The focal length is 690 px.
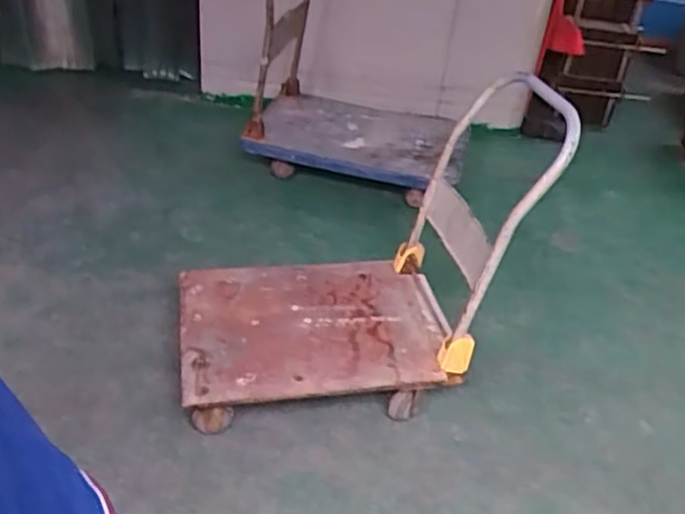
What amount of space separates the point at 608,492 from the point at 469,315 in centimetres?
54.3

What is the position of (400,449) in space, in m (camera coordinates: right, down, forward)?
(0.142, 0.472, 1.699)

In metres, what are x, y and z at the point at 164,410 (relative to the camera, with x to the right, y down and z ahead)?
(-0.444, 0.382, 1.721)

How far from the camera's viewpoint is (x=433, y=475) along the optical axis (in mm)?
1639

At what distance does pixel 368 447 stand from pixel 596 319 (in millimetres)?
854

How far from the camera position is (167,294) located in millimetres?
2073

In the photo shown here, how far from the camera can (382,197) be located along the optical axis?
2.536 metres

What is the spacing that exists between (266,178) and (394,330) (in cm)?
104.3

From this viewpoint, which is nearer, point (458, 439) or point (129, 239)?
point (458, 439)

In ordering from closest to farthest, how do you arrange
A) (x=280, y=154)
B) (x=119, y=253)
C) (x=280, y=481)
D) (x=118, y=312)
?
(x=280, y=481)
(x=118, y=312)
(x=119, y=253)
(x=280, y=154)

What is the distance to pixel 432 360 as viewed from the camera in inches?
66.29

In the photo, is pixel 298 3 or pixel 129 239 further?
pixel 298 3

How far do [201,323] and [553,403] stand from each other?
37.60 inches

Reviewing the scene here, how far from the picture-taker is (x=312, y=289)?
1884 mm

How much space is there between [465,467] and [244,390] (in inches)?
22.46

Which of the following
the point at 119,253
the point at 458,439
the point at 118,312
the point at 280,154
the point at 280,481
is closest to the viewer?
the point at 280,481

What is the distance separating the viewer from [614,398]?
1.876 m

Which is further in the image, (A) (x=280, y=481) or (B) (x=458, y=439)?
(B) (x=458, y=439)

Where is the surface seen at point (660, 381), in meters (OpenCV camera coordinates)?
(0.889, 0.347, 1.930)

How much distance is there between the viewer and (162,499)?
1510mm

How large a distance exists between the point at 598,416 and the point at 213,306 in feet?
3.447

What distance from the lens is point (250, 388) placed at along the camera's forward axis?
1.562 meters

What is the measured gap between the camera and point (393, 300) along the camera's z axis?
1.865 metres
